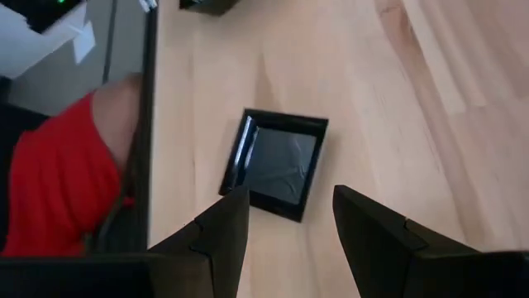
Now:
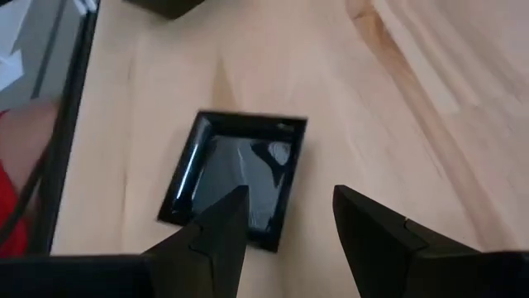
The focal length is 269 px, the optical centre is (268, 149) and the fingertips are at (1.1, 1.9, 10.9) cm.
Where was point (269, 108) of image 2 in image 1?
[301, 104]
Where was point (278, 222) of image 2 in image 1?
[304, 199]
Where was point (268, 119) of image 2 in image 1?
[298, 118]
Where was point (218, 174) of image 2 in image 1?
[261, 160]
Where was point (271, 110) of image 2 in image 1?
[302, 107]
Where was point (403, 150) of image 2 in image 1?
[409, 145]
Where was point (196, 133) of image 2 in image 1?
[243, 128]
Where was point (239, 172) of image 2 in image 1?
[276, 158]
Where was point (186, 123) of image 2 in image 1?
[235, 114]
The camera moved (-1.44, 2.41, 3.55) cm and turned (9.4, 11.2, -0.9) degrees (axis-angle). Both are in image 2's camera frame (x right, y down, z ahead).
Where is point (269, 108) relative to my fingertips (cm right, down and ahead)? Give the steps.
Same point in image 1: (301, 104)
Lens distortion: small
Corrected for the turn = (301, 104) rotated by (-9.4, -11.2, 0.9) degrees = (248, 149)
Disparity in y = 149 − 108 = 41 px
Pixels from centre = 149 − 149 = 0 px
Depth = (focal length × move down − pixels from centre × move ahead) / disparity = (269 × 2.41 − 0 × 3.55) / 41 = (648.29 − 0) / 41 = 648.29 / 41 = 15.8 cm
Right of the camera = (x − centre x) × depth / focal length = (269 − 268) × 15.8 / 269 = 0.1 cm
Down from the camera = (y − centre y) × depth / focal length = (108 − 149) × 15.8 / 269 = -2.4 cm
From the fingertips = (right, down, depth) − fingertips = (0.1, -2.4, 15.8) − (1.1, 1.9, 10.9) = (-1.0, -4.3, 4.9) cm
Would the fingertips close on that exact spot? no
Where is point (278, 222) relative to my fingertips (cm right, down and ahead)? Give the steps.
Same point in image 1: (304, 199)
Lens distortion: small
Corrected for the turn = (304, 199) rotated by (-9.4, -11.2, 0.9) degrees = (250, 246)
Disparity in x = 250 − 278 = -28 px
Pixels from centre = 250 − 268 = -18 px
Depth = (focal length × move right − pixels from centre × move ahead) / disparity = (269 × (-1.44) − (-18) × 3.55) / (-28) = (-387.36 − (-63.9)) / (-28) = -323.46 / (-28) = 11.6 cm
Right of the camera = (x − centre x) × depth / focal length = (278 − 268) × 11.6 / 269 = 0.4 cm
Down from the camera = (y − centre y) × depth / focal length = (222 − 149) × 11.6 / 269 = 3.1 cm
From the fingertips = (right, down, depth) − fingertips = (0.4, 3.1, 11.6) − (1.1, 1.9, 10.9) = (-0.7, 1.2, 0.7) cm
Would the fingertips close on that exact spot? maybe
